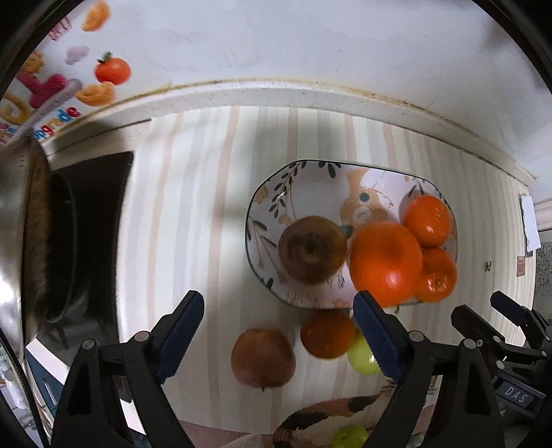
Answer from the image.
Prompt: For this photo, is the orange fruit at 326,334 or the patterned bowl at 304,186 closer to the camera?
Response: orange fruit

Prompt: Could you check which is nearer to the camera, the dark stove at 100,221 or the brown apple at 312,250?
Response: brown apple

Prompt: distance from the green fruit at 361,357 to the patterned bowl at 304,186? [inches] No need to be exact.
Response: 8

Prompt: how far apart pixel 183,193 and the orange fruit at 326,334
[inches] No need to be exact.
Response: 9

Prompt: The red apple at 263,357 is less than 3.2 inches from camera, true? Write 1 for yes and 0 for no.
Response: 0

